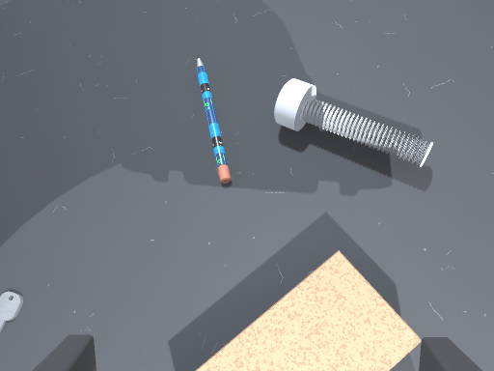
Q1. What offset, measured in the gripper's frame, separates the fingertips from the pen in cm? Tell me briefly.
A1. Roughly 3.6 cm to the left, 7.4 cm up and 21.0 cm forward.

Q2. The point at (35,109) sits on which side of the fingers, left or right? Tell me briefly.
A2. Pretty sure it's left.

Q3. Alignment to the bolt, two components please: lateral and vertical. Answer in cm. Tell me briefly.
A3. Move 4.1 cm to the right and 8.6 cm up to align with the bolt.

